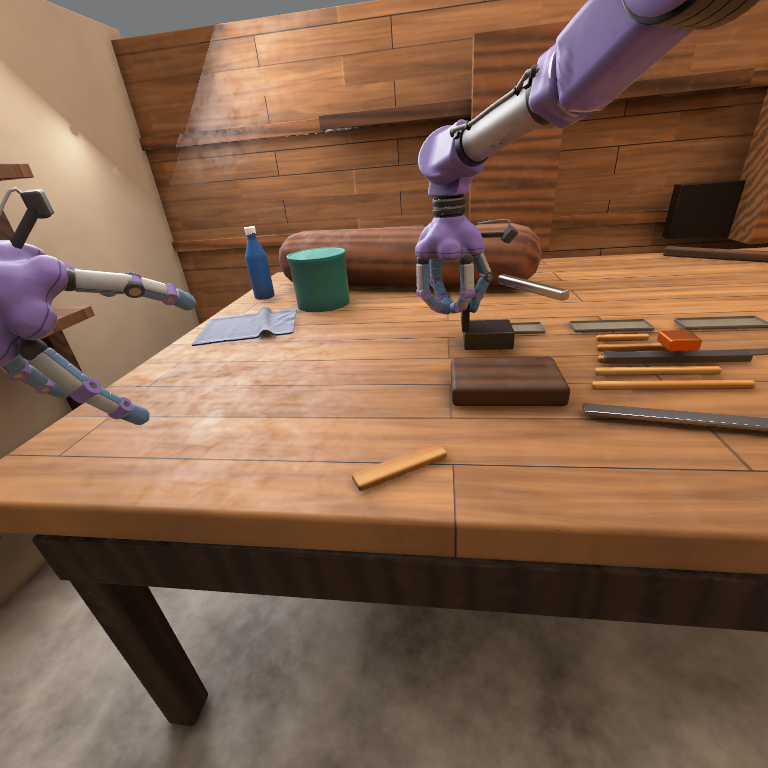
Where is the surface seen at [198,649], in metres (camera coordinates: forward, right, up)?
(1.080, -0.500, -0.716)

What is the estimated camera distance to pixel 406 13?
1.507 metres

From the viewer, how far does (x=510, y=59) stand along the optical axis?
4.601 ft

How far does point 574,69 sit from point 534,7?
1.511 meters

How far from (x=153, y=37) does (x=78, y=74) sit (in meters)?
0.350

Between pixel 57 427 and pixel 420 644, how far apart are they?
3.160 ft

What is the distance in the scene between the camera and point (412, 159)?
1.735 metres

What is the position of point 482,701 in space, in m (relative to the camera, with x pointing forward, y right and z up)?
(0.927, 0.228, -0.734)

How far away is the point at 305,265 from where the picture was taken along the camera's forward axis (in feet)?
3.563

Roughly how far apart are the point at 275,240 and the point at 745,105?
197.7 centimetres

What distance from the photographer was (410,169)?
175.5 centimetres

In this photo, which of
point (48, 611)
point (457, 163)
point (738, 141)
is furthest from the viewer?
point (738, 141)

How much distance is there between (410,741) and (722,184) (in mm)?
2074

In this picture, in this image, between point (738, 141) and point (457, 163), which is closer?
point (457, 163)

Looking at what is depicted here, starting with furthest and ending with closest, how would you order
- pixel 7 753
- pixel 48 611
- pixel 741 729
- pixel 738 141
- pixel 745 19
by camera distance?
pixel 738 141 → pixel 745 19 → pixel 48 611 → pixel 7 753 → pixel 741 729

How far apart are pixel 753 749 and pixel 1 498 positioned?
1.429 metres

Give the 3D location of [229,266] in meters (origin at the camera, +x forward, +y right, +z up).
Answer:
(2.071, -0.799, 0.607)

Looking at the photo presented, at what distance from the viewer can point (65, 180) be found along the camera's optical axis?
1.460m

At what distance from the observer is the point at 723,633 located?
3.326 feet

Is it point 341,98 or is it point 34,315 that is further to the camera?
point 341,98

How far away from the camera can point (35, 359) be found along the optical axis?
0.410m

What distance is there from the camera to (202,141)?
5.861ft

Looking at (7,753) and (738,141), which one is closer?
(7,753)
